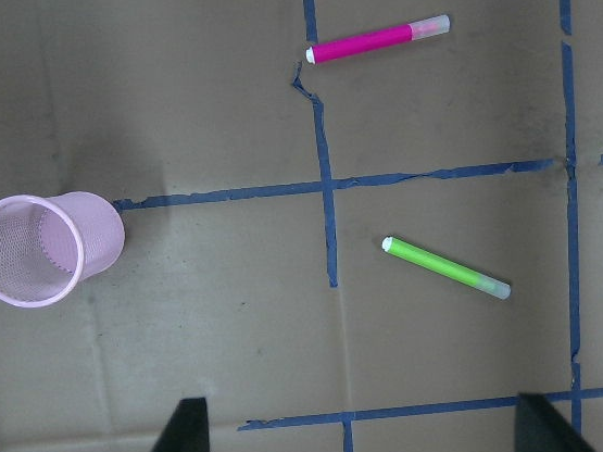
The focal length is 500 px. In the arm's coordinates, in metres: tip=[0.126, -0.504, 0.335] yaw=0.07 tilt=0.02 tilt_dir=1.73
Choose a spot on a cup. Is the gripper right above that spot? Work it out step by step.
Cup: pixel (42, 249)
Spot straight below the gripper: (336, 258)
Gap right in the image ≈ -0.280 m
Gap up in the image ≈ 0.018 m
Image right, in the arm's axes = (cos(yaw), sin(yaw)) = (cos(0.07), sin(0.07)) = (0.998, 0.070)
Image up, in the arm's axes = (-sin(yaw), cos(yaw)) = (-0.070, 0.998)
Move = gap right · image right + gap up · image up = -0.280 · (0.998, 0.070) + 0.018 · (-0.070, 0.998) = (-0.281, -0.002) m
Target = tip + move = (0.126, -0.504) + (-0.281, -0.002) = (-0.155, -0.506) m
Length of the move = √((-0.281)² + (-0.002)²) = 0.281 m
Lined up (within 0.02 m)? 0.281 ≥ 0.02, so no
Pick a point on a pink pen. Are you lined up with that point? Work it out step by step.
Pink pen: pixel (377, 39)
Spot straight below the gripper: (336, 258)
Gap right in the image ≈ 0.042 m
Gap up in the image ≈ 0.206 m
Image right, in the arm's axes = (cos(yaw), sin(yaw)) = (cos(0.07), sin(0.07)) = (0.998, 0.070)
Image up, in the arm's axes = (-sin(yaw), cos(yaw)) = (-0.070, 0.998)
Move = gap right · image right + gap up · image up = 0.042 · (0.998, 0.070) + 0.206 · (-0.070, 0.998) = (0.027, 0.209) m
Target = tip + move = (0.126, -0.504) + (0.027, 0.209) = (0.153, -0.295) m
Length of the move = √(0.027² + 0.209²) = 0.211 m
Lined up (within 0.02 m)? 0.211 ≥ 0.02, so no
